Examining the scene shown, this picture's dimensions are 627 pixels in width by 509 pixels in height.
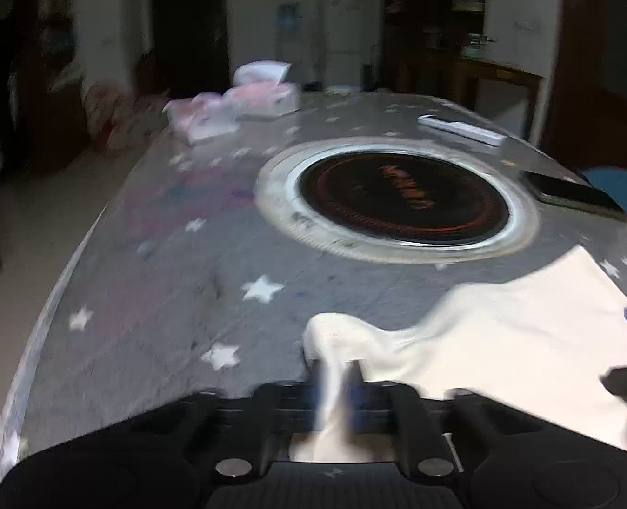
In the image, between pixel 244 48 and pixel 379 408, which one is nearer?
pixel 379 408

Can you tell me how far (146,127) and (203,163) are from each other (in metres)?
2.92

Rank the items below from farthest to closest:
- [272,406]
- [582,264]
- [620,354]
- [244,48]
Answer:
[244,48] > [582,264] > [620,354] > [272,406]

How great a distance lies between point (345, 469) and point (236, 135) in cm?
58.0

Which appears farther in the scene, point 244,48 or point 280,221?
point 244,48

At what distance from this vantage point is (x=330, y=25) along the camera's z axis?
141.19 inches

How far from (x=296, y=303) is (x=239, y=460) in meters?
0.16

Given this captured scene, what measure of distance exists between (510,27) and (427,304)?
2882 mm

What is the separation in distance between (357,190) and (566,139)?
2.39 metres

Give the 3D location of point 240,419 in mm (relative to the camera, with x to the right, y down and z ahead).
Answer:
(-19, 41, 78)

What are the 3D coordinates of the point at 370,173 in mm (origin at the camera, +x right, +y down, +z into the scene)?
(67, -98, 404)

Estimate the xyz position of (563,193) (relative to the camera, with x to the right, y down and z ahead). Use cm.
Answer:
(31.2, -8.6, 34.8)

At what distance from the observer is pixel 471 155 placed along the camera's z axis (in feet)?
1.53

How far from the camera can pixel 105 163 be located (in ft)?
9.03

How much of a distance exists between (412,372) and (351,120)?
0.56m

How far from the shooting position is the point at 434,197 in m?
0.35

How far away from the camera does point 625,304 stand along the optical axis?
186mm

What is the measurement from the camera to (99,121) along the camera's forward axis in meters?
3.13

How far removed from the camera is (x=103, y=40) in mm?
2698

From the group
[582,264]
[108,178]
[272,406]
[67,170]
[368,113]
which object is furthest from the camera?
[67,170]

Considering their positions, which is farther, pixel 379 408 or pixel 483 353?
pixel 483 353

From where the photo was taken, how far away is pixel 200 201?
0.36 metres

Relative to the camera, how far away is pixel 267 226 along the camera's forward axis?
30.5 centimetres
